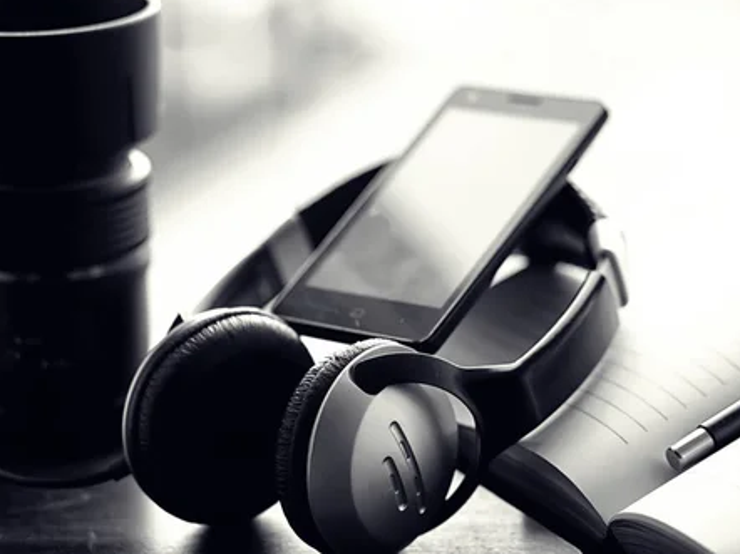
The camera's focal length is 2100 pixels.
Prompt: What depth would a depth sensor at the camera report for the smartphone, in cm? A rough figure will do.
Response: 82 cm

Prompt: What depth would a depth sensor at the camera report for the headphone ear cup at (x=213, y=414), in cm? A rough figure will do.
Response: 70 cm

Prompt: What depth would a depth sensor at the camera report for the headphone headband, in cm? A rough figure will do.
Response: 86 cm

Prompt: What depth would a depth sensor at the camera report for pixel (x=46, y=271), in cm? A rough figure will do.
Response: 74 cm

